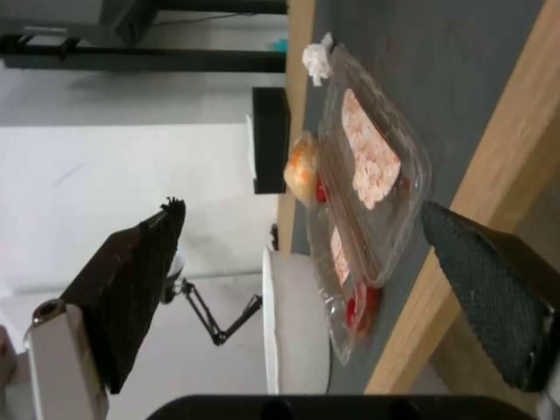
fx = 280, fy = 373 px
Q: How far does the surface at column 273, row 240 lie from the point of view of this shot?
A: About 1102 mm
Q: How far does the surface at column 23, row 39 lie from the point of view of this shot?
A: About 818 mm
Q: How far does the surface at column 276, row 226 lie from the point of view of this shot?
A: About 1087 mm
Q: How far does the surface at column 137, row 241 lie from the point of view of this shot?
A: About 93 mm
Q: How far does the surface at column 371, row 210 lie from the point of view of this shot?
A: About 300 mm
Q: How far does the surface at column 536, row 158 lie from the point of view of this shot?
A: About 139 mm
